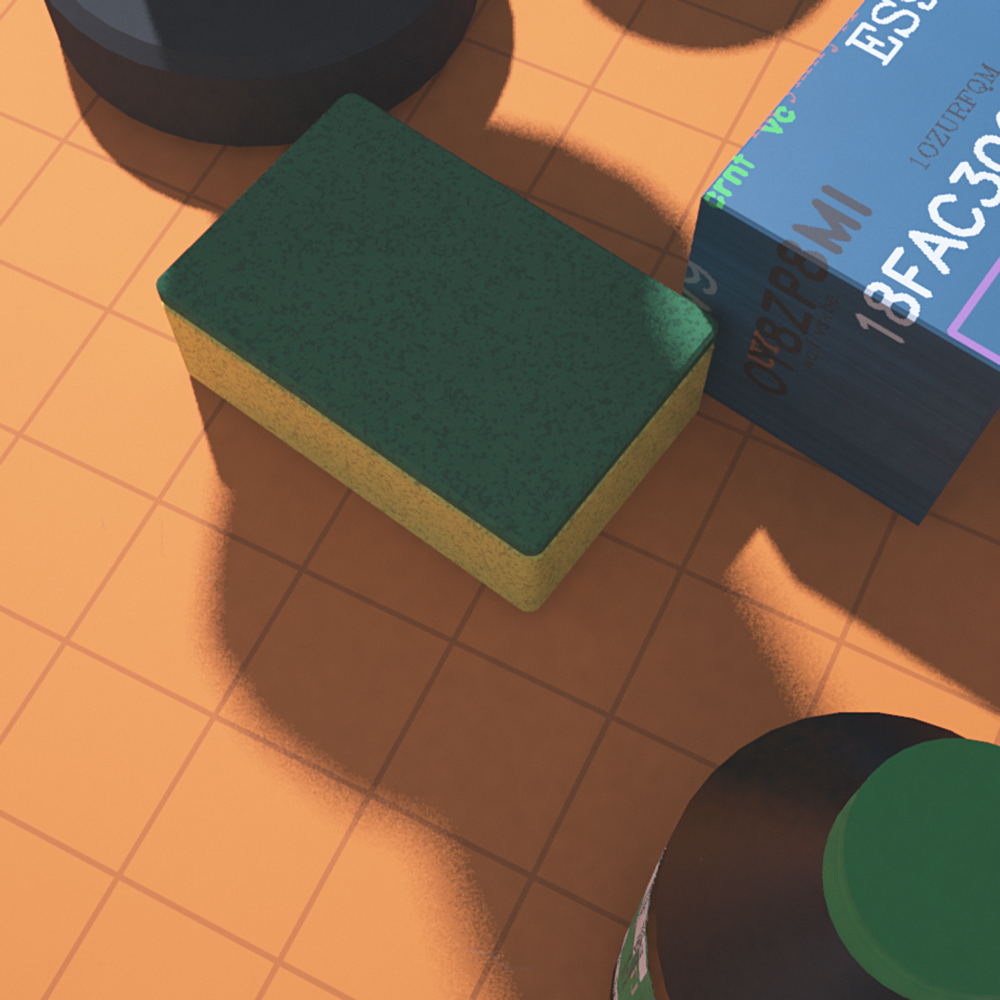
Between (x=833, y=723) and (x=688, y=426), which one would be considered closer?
(x=833, y=723)

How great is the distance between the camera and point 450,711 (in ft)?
1.14

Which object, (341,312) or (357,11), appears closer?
(341,312)

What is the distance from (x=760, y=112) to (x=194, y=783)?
23.4 centimetres

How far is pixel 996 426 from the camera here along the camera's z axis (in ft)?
1.24

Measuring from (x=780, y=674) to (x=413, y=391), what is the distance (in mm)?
106

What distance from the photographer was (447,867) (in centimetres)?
33.2

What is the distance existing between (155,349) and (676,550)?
14.1cm

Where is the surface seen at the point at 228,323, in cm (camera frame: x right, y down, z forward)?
(-6.1, -4.0, 34.4)

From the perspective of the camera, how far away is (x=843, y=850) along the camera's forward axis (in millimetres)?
179

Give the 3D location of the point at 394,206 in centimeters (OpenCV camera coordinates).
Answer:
(-2.5, -6.9, 35.7)

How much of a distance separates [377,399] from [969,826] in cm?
18.6

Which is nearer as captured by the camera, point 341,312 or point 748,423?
point 341,312

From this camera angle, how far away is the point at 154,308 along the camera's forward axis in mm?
393

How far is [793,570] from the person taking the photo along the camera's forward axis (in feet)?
1.19

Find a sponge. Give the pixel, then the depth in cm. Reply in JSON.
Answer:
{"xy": [440, 345], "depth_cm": 34.1}

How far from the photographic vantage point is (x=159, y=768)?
0.34 metres

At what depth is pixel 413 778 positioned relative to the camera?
13.41 inches
